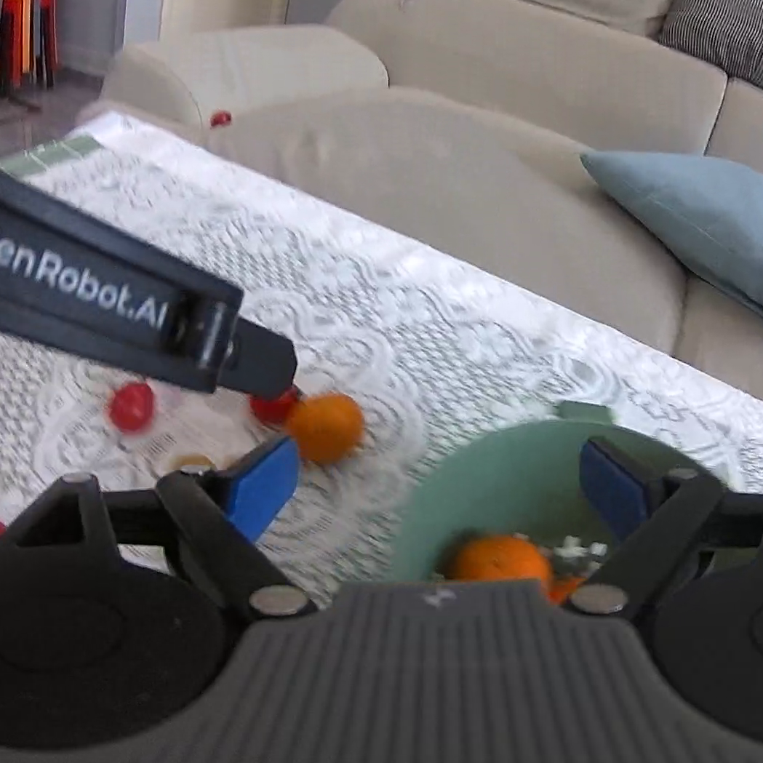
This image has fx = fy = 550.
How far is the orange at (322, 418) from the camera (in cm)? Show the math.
True size ≈ 4.0 cm
Endpoints: (309, 396), (344, 455)
Size in pixels = √((344 - 309)² + (455 - 396)²) = 69 px
Depth = focal length · true size / size in pixels = 550 · 4.0 / 69 = 31.9 cm
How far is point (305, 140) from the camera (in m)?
0.737
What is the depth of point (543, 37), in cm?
111.6
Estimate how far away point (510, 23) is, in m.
1.135
